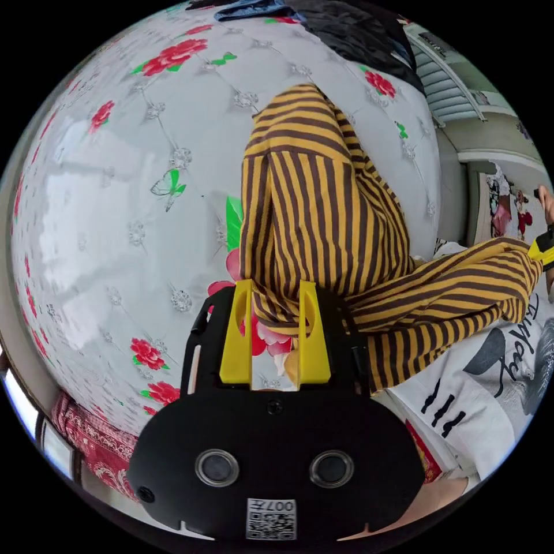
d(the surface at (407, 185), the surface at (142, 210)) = 32.1 cm.
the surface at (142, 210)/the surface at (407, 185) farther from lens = The surface at (407, 185).
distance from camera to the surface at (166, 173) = 12.2 cm.
